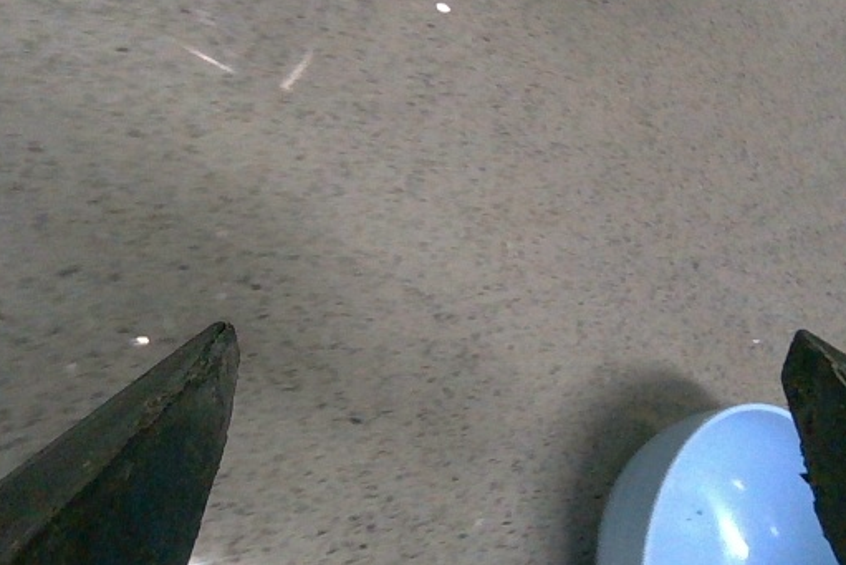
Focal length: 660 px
* **side offset from the gripper to the blue bowl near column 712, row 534 (millimetres; use signs: + is left):** -116
* **the blue bowl depth value (millimetres):** 304
* **the blue bowl vertical displacement from fingertip boresight, wrist camera (millimetres; use signs: + is down):** 205
